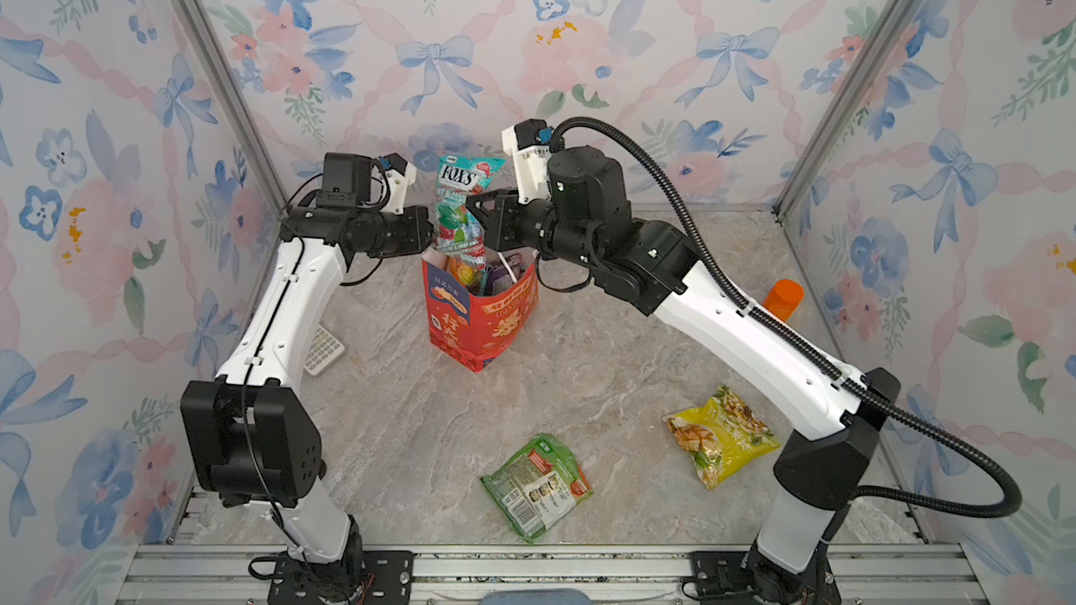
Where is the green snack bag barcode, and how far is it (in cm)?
(541, 484), 82.9 cm
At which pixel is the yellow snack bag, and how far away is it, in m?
(721, 437), 0.854 m
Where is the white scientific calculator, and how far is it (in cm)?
(324, 349), 97.9 cm
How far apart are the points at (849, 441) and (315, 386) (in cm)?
81.6
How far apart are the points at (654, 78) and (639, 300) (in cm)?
67.8
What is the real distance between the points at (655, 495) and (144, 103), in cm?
99.6
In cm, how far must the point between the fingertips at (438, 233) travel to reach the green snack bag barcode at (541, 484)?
43.1
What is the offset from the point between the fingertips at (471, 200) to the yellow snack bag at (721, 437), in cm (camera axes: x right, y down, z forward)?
39.6, 36.4, 17.8
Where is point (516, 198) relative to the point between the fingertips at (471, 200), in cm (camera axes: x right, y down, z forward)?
5.6, 0.7, -8.6
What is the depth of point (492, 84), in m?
1.032
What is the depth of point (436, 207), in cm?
73.3
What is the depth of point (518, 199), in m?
0.588
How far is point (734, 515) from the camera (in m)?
0.818
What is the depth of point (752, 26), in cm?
93.9
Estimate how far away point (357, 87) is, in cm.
102.9
